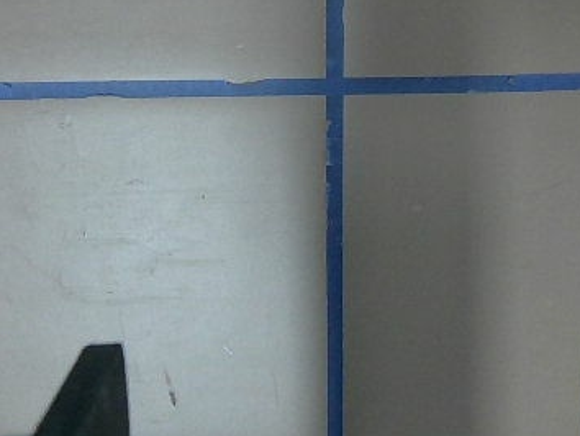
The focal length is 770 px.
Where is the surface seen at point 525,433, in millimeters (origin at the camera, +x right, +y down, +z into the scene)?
(149, 137, 494)

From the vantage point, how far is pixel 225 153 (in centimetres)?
45.0

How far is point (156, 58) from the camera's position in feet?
1.433

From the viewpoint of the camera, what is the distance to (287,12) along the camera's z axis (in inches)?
16.93

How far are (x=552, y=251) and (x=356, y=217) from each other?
12.1 cm

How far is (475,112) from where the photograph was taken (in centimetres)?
44.3

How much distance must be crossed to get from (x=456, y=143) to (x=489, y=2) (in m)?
0.082

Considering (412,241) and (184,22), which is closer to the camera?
(184,22)

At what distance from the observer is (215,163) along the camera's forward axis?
17.78 inches

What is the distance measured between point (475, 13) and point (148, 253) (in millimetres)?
238

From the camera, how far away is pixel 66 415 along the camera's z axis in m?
0.119

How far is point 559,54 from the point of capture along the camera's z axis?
435 millimetres

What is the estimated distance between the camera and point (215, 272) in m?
0.468

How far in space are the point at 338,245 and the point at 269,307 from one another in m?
0.057

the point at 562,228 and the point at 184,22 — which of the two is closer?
the point at 184,22

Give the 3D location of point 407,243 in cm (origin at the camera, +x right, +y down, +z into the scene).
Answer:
(7.1, 1.5, 46.3)

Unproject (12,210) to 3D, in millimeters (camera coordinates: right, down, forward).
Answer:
(-165, -5, 460)

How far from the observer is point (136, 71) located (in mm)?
439

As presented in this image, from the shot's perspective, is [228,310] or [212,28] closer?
[212,28]

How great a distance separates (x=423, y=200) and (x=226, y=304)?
0.135 meters

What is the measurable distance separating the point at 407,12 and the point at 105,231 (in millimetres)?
219
